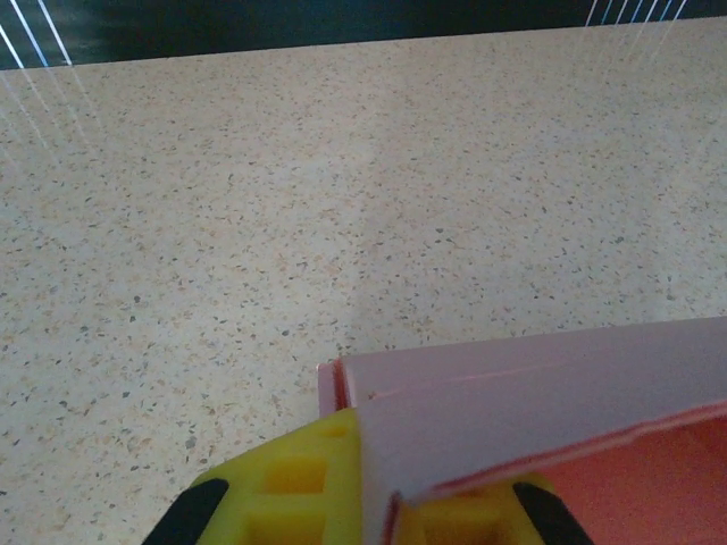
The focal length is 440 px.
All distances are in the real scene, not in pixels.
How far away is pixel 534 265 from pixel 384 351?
106mm

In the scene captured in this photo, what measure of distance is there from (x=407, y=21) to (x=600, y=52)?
19.0cm

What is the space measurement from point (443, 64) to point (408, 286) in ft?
0.849

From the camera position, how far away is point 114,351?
0.207m

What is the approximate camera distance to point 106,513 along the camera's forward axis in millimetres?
164

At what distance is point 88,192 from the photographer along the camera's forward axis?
10.84 inches

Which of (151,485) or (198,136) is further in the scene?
(198,136)

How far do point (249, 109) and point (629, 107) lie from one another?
1.017ft

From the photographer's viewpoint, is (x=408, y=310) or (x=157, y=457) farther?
(x=408, y=310)

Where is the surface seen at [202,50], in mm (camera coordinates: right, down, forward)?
(-146, -201, 398)

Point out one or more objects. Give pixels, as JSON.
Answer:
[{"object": "pink wall", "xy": [534, 392]}]

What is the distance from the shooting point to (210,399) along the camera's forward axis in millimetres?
194

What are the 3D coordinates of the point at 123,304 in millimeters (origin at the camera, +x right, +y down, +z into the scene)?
(-122, 17, 223)

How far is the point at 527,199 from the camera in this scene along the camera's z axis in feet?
0.936

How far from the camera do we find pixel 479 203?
28.0cm

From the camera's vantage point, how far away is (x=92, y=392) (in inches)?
7.63

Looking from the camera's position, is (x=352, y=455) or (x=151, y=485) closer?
(x=352, y=455)

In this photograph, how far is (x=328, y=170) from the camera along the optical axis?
296 millimetres
